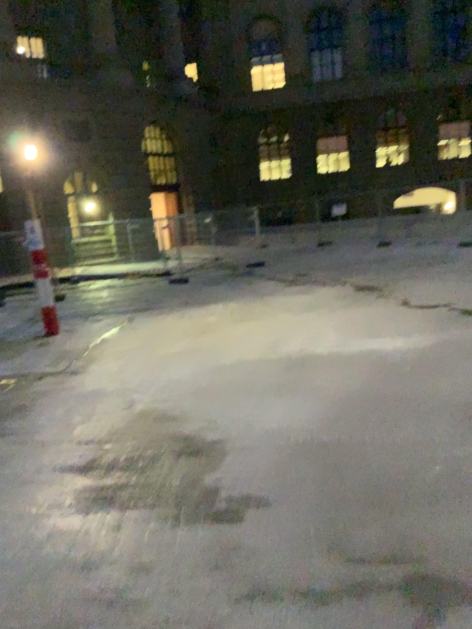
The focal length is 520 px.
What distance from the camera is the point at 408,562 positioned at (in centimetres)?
239

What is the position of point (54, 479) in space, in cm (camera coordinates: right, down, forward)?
(-124, 117, 358)

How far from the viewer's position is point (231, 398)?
4.81 m

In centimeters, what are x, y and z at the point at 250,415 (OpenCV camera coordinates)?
(13, 90, 436)

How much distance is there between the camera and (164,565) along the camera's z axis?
256 cm

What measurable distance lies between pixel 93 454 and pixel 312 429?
5.41 ft

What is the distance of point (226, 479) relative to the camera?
3.35 m

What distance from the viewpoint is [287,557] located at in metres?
2.51

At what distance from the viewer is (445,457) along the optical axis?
11.0 feet

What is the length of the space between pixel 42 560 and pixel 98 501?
574mm

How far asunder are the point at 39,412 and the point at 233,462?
222 centimetres

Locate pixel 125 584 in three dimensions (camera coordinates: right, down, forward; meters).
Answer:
(-0.51, 1.29, 2.44)

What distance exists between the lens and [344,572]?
2371 millimetres

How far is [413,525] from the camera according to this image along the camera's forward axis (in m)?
2.66

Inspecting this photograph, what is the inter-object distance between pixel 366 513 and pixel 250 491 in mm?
702

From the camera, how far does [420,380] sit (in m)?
4.77
